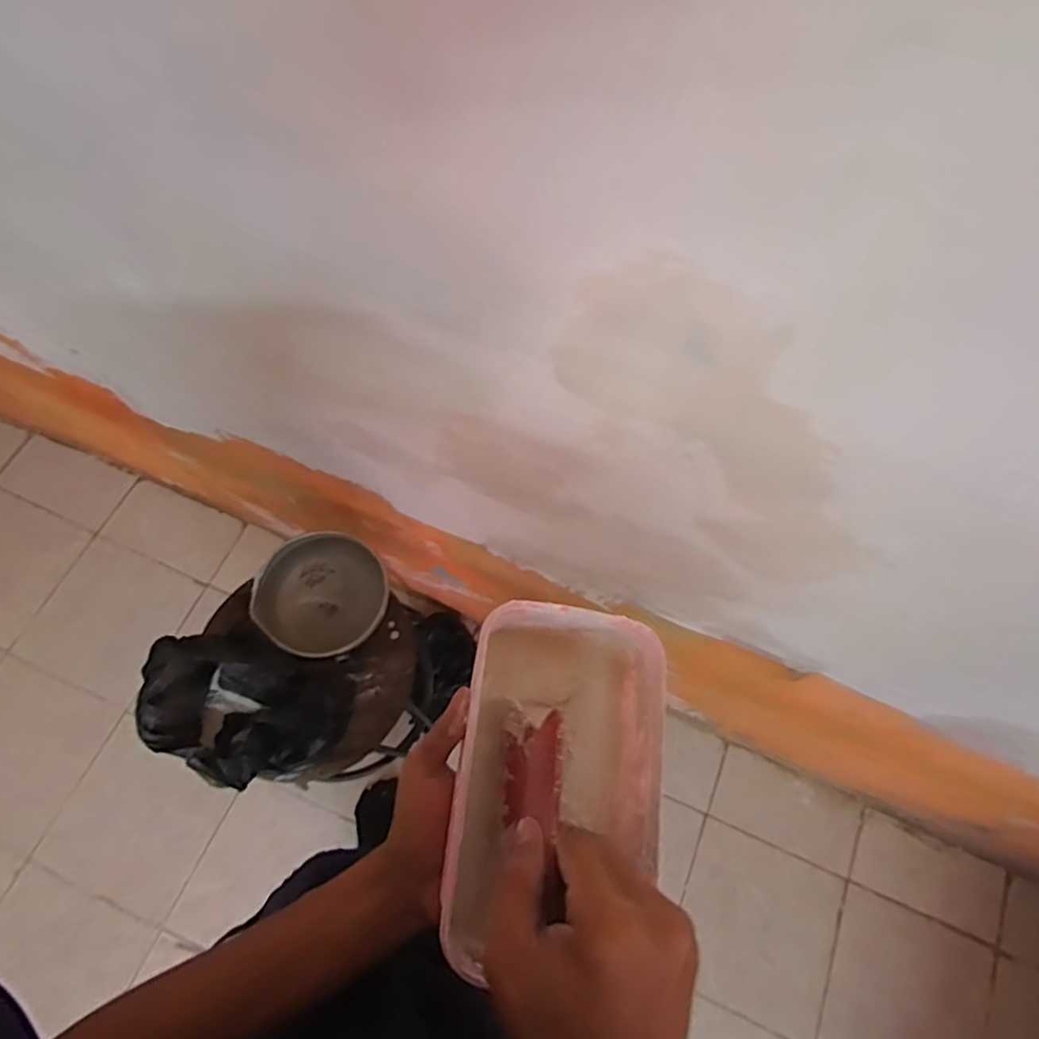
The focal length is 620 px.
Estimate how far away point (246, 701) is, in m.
0.782
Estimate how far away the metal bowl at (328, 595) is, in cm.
92.9
